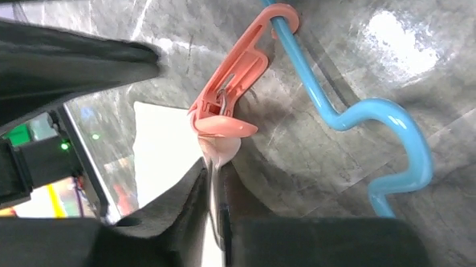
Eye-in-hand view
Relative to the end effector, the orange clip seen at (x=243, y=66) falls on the right.
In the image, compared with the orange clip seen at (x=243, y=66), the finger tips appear lower.
